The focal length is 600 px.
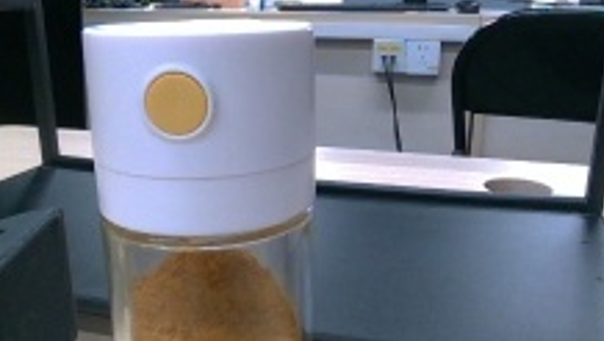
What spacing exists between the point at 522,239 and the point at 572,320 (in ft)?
0.288

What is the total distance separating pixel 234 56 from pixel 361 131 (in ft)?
5.124

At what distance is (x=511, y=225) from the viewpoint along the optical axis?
13.98 inches

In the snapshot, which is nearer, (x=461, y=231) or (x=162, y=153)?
(x=162, y=153)

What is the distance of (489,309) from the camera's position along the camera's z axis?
25.9cm

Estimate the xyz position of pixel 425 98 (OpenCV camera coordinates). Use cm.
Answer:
(32.6, -19.0, 160.6)

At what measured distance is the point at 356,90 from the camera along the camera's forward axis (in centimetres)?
165.2

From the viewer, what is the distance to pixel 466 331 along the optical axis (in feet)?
0.792

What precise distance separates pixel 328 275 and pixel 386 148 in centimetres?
140.6

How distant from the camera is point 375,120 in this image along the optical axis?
1.661 metres

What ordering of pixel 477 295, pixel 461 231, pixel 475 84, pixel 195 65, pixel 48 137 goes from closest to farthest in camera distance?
pixel 195 65 < pixel 477 295 < pixel 461 231 < pixel 48 137 < pixel 475 84

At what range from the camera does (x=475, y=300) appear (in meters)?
0.267

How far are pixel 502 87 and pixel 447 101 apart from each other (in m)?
0.604

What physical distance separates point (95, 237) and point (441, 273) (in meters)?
0.211

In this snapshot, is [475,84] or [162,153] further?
[475,84]

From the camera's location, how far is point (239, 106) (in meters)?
0.136

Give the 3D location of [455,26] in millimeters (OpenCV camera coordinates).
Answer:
(385, -360, 1525)

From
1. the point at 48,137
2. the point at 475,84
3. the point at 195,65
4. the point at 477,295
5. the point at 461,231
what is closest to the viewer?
the point at 195,65

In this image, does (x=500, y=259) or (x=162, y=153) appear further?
(x=500, y=259)

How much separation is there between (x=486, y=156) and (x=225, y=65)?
1560 millimetres

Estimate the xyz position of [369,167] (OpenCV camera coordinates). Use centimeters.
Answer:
(6.0, -0.2, 53.4)

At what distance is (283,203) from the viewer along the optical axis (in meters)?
0.152

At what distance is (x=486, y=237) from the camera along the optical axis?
0.340 meters
